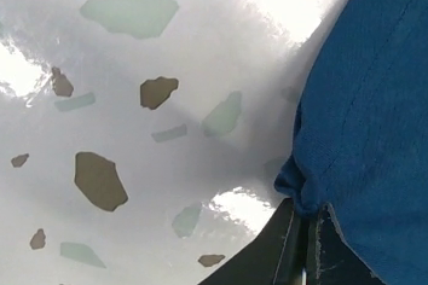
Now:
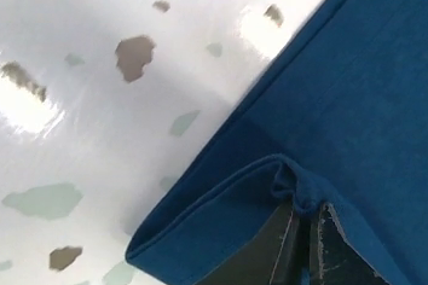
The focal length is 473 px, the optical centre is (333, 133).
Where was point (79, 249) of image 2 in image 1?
[175, 81]
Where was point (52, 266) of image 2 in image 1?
[144, 103]
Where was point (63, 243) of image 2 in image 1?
[156, 72]
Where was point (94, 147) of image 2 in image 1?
out of view
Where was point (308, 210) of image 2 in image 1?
on the gripper
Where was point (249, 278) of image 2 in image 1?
on the gripper
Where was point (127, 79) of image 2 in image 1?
out of view
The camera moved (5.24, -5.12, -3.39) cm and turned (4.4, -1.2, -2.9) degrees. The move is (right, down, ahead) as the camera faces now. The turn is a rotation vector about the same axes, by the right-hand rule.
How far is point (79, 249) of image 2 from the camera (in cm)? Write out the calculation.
Match in image 1: (175, 81)
Lens distortion: small
With the camera's turn undone = (175, 81) rotated by (-4.4, 1.2, 2.9) degrees = (189, 110)
Shift in y = 110 − 249 = -139 px
Pixels from centre = 110 − 133 = -23 px
Depth = (focal length × move down − pixels from centre × move ahead) ÷ shift = (473 × (-5.12) − (-23) × (-3.39)) ÷ (-139) = (-2421.76 − 77.97) ÷ (-139) = -2499.73 ÷ (-139) = 18.0 cm
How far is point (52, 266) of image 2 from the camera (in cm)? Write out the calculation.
Match in image 1: (144, 103)
Lens distortion: small
With the camera's turn undone = (144, 103) rotated by (-4.4, 1.2, 2.9) degrees = (157, 130)
Shift in y = 130 − 266 = -136 px
Pixels from centre = 130 − 133 = -3 px
Depth = (focal length × move down − pixels from centre × move ahead) ÷ shift = (473 × (-5.12) − (-3) × (-3.39)) ÷ (-136) = (-2421.76 − 10.17) ÷ (-136) = -2431.93 ÷ (-136) = 17.9 cm
